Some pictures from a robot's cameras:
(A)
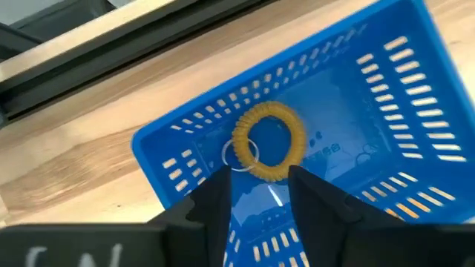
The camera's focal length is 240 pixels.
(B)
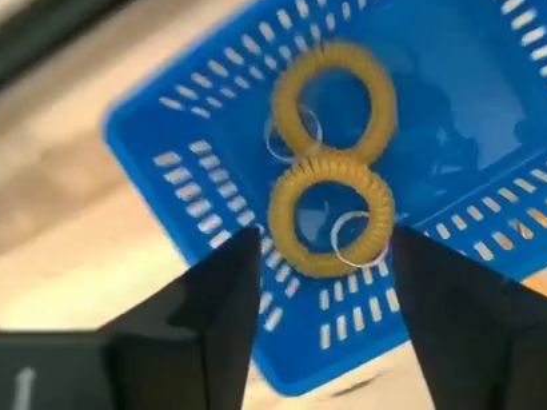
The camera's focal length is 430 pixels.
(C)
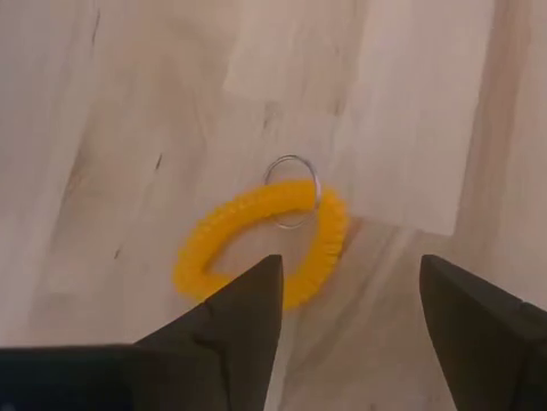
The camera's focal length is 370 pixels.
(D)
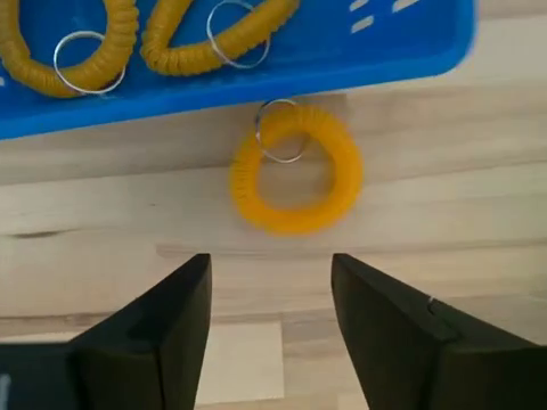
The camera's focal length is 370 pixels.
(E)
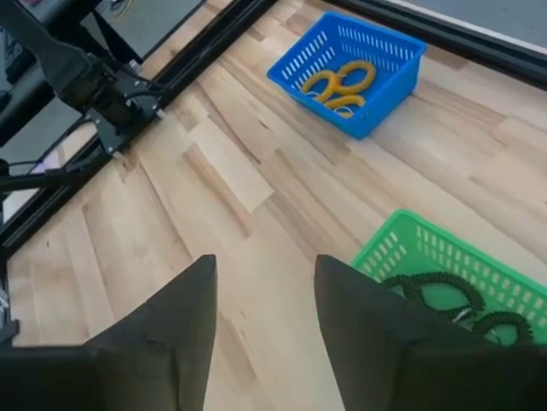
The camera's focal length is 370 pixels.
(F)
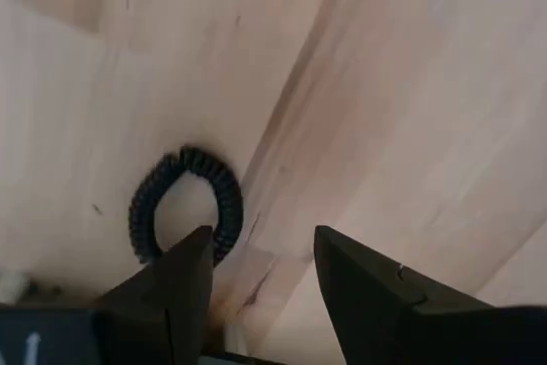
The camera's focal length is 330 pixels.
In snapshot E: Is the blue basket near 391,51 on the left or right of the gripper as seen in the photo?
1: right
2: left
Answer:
1
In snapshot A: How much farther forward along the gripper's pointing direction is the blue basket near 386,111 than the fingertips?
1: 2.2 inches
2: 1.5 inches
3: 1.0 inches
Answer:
1
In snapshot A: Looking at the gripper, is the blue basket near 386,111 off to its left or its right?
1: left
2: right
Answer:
2
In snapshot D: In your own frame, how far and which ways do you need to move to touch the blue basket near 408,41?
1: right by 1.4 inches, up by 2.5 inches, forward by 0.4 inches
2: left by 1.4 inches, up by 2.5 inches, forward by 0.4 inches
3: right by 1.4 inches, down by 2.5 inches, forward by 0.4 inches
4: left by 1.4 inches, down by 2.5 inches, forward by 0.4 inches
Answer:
1
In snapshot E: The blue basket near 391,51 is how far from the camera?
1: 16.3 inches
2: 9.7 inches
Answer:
1
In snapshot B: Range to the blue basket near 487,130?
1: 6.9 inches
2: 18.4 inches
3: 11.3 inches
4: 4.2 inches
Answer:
1
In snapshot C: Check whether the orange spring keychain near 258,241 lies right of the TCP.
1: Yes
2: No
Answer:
2
